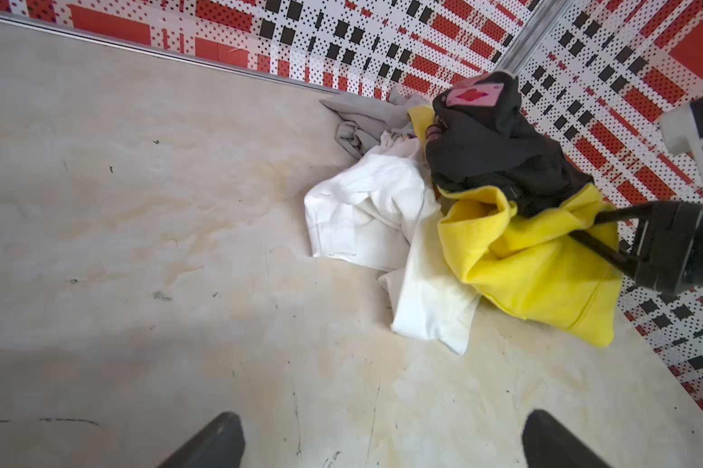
<question>Is the black garment at (x=490, y=148) lost if only the right half of the frame is kept?</question>
<answer>no</answer>
<question>Would you be wrong to say the black garment at (x=490, y=148) is in neither the centre nor the right of the picture?</question>
<answer>yes</answer>
